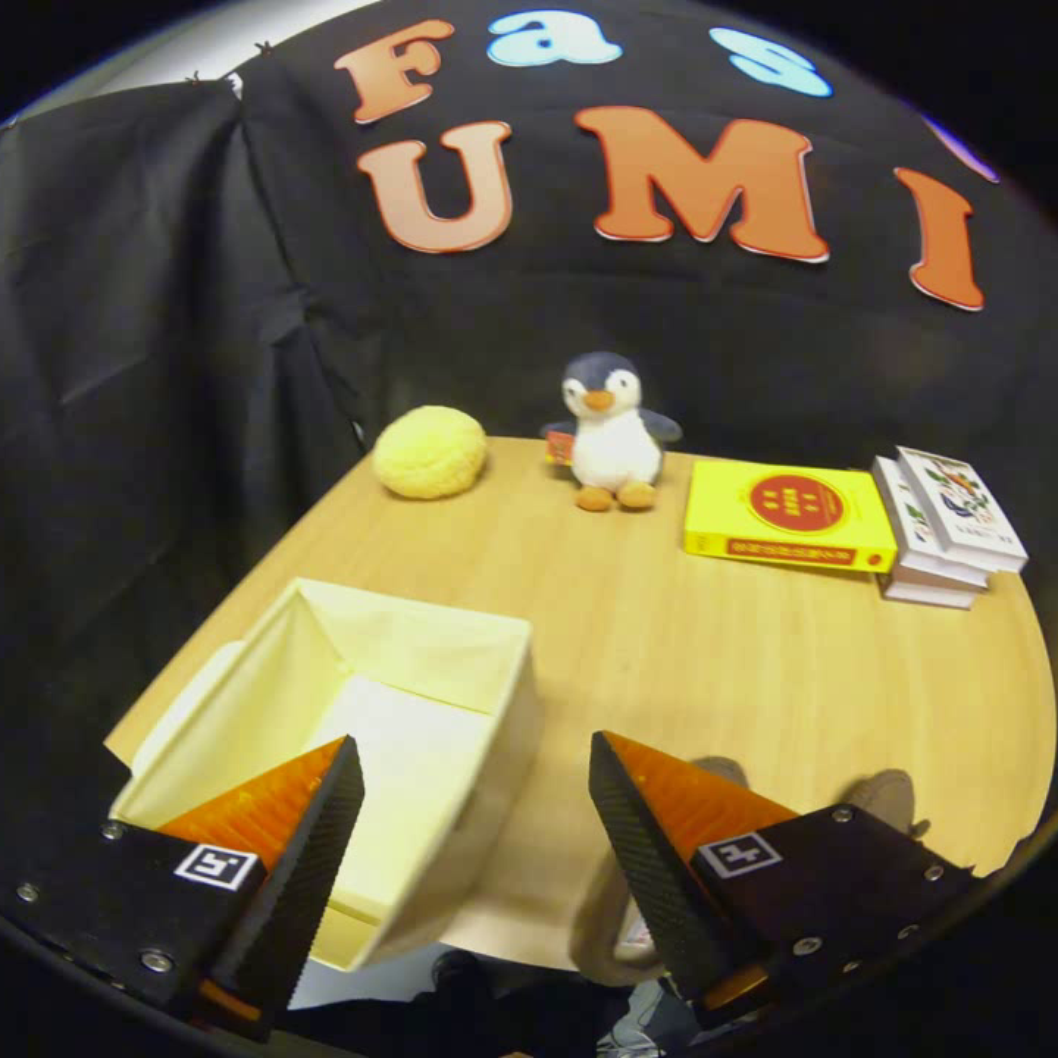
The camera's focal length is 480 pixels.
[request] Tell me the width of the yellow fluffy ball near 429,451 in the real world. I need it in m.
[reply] ~0.169 meters
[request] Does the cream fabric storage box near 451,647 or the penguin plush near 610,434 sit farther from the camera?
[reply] The penguin plush
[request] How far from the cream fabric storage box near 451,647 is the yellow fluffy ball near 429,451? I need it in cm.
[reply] ~39.6 centimeters
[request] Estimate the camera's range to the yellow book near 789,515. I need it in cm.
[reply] ~47.3 centimeters
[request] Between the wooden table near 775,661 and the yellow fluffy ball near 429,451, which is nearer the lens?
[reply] The wooden table
